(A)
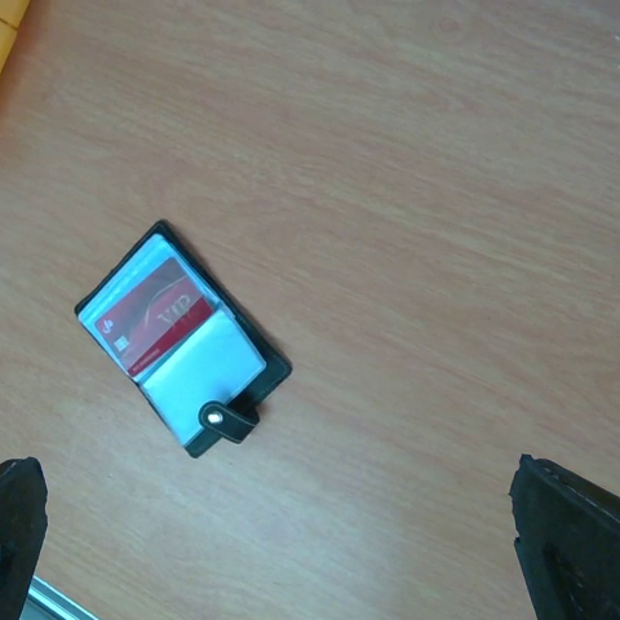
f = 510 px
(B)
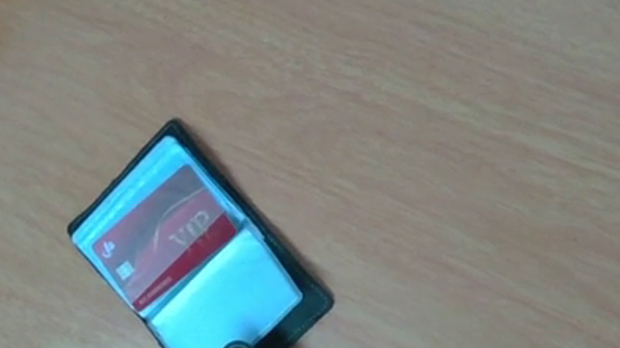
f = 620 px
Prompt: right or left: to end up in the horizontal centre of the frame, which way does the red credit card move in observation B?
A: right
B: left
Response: A

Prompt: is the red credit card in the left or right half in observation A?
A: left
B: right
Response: A

